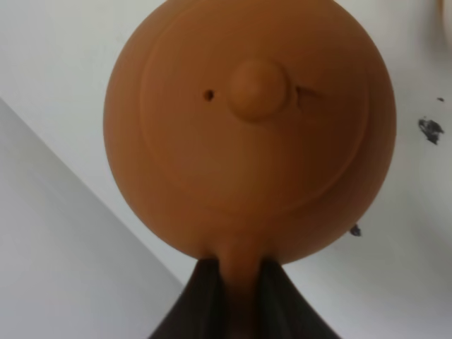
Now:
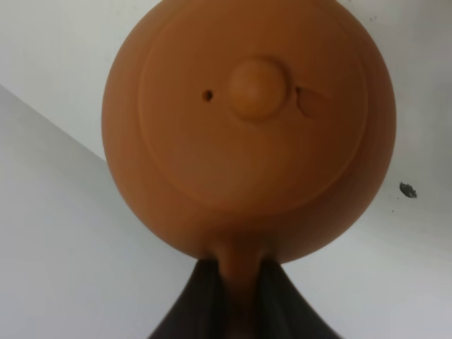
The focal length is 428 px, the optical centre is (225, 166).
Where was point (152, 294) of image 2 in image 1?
[71, 292]
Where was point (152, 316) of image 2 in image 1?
[67, 314]
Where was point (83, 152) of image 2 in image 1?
[28, 133]
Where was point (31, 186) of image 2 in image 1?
out of view
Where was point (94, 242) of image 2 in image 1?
[20, 227]
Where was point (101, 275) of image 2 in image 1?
[20, 263]
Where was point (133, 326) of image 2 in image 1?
[45, 322]
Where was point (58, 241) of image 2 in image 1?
out of view
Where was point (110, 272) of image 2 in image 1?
[31, 262]
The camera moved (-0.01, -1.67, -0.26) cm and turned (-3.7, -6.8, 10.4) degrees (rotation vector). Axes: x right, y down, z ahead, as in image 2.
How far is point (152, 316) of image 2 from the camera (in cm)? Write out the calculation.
Match in image 1: (67, 314)
Lens distortion: small
With the camera's turn undone = (67, 314) rotated by (3.7, 6.8, -10.4) degrees = (150, 300)
Shift in y = 300 - 316 = -16 px
Pixels from centre = 300 - 166 = 134 px
Depth = (focal length · move down - pixels from centre · move ahead) / shift = (428 · (-1.67) - 134 · (-0.26)) / (-16) = (-714.76 - (-34.84)) / (-16) = -679.92 / (-16) = 42.5 cm
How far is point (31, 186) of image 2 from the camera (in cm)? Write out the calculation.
Match in image 1: out of view, so can't triangulate
Depth by eye ≈ 47.4 cm
